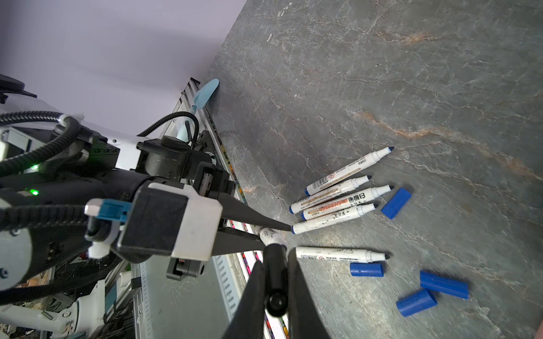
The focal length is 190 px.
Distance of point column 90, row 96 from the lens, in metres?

0.527 m

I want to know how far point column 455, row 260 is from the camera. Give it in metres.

0.183 m

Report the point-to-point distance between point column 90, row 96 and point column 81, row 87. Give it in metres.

0.026 m

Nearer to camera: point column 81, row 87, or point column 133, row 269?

point column 81, row 87

